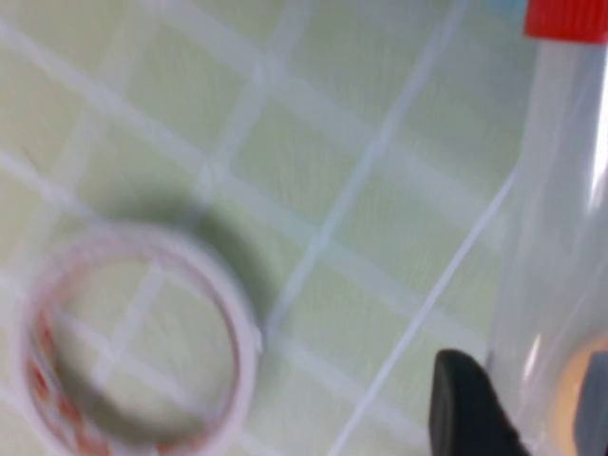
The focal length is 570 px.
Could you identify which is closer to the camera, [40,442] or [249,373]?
[249,373]

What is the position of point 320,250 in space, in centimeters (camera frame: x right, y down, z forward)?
(1.0, 0.6, 24.7)

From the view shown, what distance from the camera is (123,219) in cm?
24.9

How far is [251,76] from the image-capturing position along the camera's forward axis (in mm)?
242

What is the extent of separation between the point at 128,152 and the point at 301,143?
74 mm

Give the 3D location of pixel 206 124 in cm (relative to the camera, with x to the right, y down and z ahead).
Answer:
(-3.9, -4.8, 24.5)

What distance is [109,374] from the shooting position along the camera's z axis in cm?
25.4

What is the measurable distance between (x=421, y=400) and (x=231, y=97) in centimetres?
15.4

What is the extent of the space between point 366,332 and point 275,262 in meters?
0.050

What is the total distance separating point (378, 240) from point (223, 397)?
0.312ft

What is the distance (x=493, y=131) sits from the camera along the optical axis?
0.239 metres

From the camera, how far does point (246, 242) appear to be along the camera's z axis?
9.77 inches

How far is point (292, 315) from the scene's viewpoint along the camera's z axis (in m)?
0.250

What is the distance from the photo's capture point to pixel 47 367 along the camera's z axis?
24.1cm

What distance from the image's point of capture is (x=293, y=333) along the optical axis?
0.820 feet

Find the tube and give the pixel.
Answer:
[560,238]
